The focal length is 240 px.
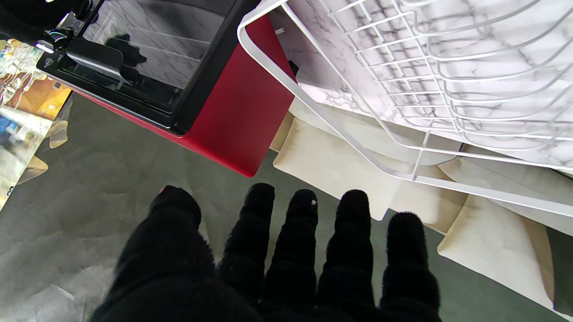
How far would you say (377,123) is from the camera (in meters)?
0.575

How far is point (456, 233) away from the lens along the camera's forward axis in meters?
0.490

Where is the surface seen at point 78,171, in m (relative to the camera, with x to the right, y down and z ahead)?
(-0.667, 0.000, 0.796)

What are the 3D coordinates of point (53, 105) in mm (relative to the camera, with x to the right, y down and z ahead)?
(-1256, -363, 1327)

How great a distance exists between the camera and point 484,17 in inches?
7.72

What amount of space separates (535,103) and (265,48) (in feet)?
0.982

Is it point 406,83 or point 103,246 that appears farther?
point 103,246

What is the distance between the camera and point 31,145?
1295 mm

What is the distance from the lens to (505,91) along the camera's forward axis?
0.253 meters

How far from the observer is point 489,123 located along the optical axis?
1.016ft

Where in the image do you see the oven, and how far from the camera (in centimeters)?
[232, 116], 29.8 centimeters

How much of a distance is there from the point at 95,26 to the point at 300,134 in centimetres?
46.0

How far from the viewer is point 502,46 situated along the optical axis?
0.211m

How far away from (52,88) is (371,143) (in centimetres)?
176.0

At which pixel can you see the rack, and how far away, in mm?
(405, 118), 365 mm

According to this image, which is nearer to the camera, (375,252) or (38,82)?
(375,252)

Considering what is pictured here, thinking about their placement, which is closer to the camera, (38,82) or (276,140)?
(276,140)

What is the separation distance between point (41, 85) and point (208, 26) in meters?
1.782

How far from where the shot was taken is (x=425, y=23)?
0.226 m
